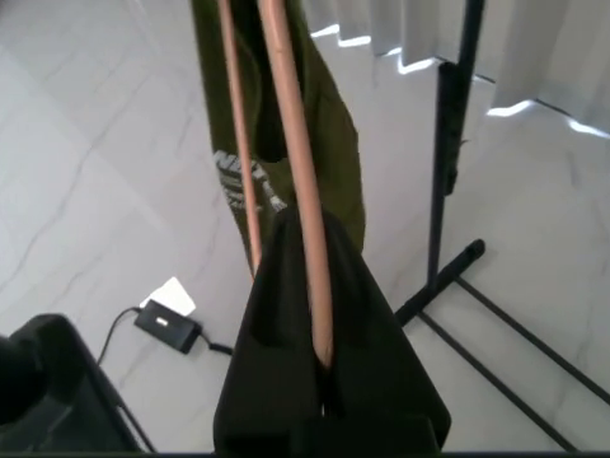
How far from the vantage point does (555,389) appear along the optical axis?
999 mm

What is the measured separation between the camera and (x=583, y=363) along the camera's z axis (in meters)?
1.017

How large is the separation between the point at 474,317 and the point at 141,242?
110.4 centimetres

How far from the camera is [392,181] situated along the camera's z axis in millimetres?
1394

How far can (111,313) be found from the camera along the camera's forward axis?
1.322m

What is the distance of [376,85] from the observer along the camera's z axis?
64.44 inches

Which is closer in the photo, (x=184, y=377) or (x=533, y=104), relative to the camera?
(x=184, y=377)

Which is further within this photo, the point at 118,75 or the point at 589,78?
the point at 118,75

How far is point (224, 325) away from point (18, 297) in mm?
853

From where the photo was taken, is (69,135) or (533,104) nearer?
(533,104)

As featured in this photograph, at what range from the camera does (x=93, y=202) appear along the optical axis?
1588 millimetres

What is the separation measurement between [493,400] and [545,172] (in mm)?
699

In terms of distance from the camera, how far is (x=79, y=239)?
4.951ft

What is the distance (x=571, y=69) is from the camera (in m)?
1.254

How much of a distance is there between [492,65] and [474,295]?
31.80 inches

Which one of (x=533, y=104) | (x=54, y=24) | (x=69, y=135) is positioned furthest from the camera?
(x=54, y=24)

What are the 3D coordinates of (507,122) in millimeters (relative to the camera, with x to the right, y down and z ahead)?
(665, -352, 1414)

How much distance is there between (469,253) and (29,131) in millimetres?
2060

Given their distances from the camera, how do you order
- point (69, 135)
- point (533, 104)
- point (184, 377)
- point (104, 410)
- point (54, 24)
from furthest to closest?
point (54, 24), point (69, 135), point (533, 104), point (184, 377), point (104, 410)

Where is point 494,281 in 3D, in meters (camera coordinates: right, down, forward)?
(0.511, 0.143, 1.158)

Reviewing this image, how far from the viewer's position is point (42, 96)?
2.055 meters

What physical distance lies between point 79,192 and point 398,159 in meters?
1.279

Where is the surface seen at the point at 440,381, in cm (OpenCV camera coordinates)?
(33.4, 37.9, 105.2)
